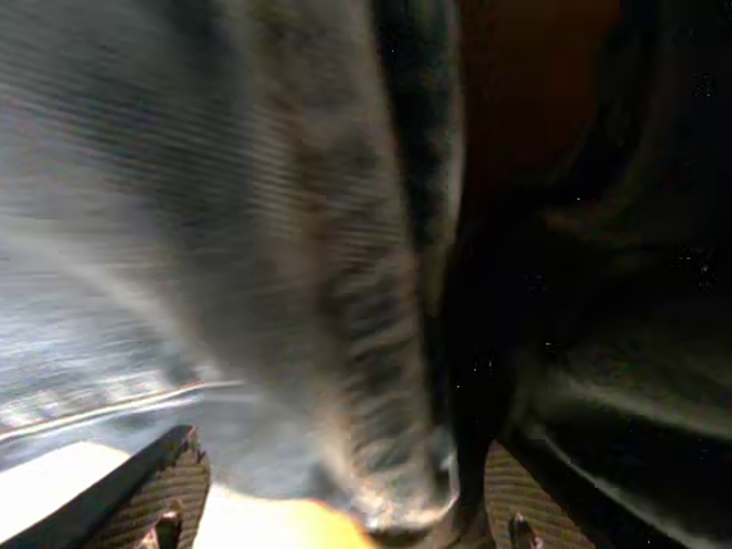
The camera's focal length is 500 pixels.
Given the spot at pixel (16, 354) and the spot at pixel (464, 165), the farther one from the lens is the spot at pixel (16, 354).
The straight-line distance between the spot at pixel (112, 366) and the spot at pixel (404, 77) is 9 cm.
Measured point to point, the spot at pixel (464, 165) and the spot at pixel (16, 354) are 11 cm apart.
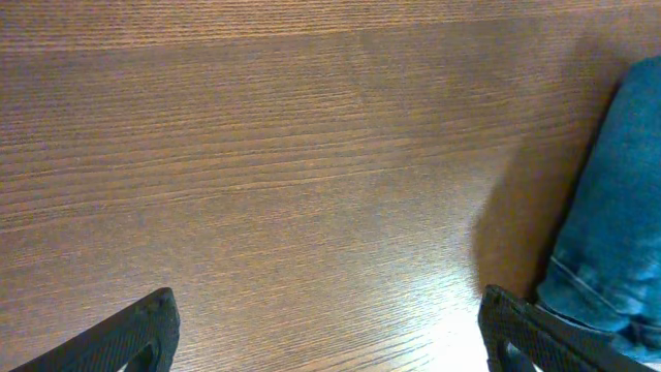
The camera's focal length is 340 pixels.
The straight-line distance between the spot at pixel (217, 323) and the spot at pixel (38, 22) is 22 cm.
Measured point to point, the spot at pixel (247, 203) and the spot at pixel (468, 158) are 18 cm apart.
